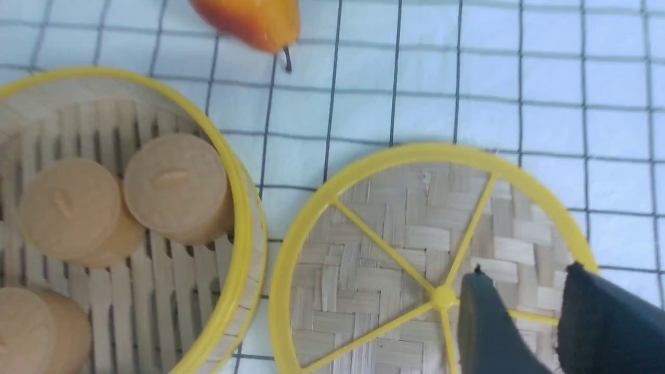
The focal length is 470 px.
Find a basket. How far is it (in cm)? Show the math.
Location: (433, 211)
Opposite edges: (277, 258), (593, 258)
Span in pixels = 593 - 277 = 316 px
Real span: about 22.1 cm
Distance from the camera = focal length * real span / span in pixels = 470 * 22.1 / 316 = 32.9 cm
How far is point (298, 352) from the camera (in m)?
0.316
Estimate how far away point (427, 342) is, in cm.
30.4
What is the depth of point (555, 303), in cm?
31.4
